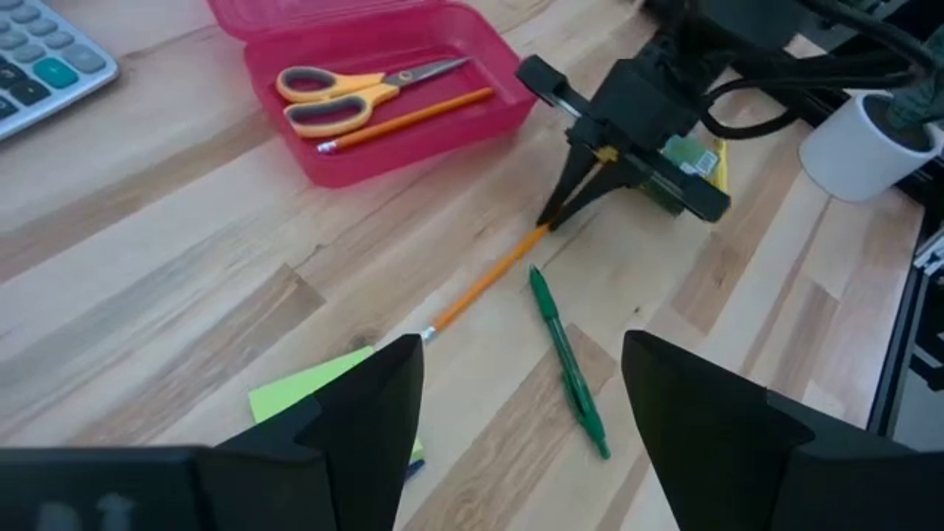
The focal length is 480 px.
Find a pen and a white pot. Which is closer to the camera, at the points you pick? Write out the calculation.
Pen: pixel (575, 384), depth ≈ 33.0 cm
White pot: pixel (853, 160), depth ≈ 48.8 cm
Compare the depths: 33.0 < 48.8
Closer to the camera: pen
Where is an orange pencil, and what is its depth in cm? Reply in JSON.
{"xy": [381, 130], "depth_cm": 39.3}
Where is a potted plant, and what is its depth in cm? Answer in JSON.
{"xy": [876, 140], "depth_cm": 46.5}
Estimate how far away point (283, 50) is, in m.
0.39
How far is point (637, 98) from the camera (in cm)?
31.2
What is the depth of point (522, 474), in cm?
30.0
